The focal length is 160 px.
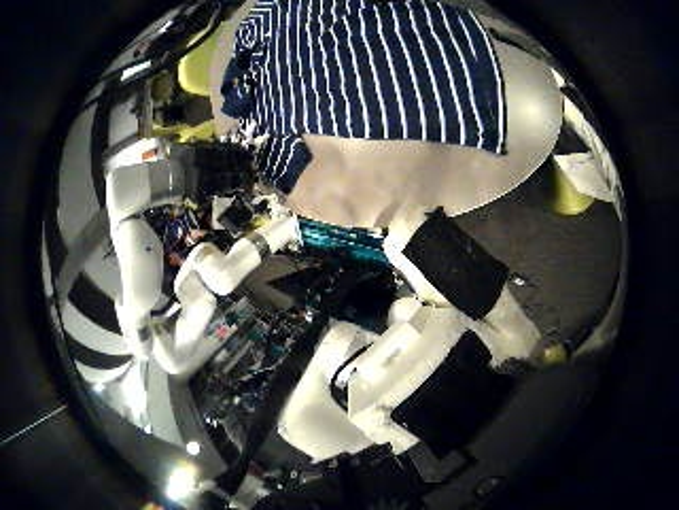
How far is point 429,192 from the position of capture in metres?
0.231

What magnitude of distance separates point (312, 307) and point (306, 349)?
0.161 meters

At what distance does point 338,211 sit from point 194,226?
1.780 m

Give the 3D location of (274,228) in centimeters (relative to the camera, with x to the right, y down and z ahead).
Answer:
(-18.9, -7.1, 49.2)

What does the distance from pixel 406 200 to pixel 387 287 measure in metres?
0.291

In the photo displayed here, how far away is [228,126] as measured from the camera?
358 mm

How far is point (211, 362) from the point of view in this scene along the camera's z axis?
3.737 metres

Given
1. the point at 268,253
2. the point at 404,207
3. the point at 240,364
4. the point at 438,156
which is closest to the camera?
the point at 438,156

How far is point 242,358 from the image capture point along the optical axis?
4.191 m

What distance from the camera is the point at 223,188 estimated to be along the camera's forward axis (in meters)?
0.272

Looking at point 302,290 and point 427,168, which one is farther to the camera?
point 302,290

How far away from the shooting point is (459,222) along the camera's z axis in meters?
0.828

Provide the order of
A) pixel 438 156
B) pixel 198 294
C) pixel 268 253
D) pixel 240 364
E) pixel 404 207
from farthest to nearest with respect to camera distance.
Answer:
pixel 240 364, pixel 268 253, pixel 198 294, pixel 404 207, pixel 438 156

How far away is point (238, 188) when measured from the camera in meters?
0.303

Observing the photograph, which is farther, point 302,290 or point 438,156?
point 302,290

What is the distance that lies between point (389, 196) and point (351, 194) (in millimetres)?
77

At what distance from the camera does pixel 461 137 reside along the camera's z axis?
15.1 cm

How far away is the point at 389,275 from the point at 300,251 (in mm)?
333

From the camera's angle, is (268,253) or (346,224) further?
(268,253)

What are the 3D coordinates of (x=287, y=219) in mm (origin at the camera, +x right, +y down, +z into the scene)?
(-156, -103, 520)

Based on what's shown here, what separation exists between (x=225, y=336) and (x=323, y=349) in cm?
601.3

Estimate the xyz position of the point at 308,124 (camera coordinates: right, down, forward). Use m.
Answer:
(-0.049, -0.244, 0.257)

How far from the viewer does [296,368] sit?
0.626 feet
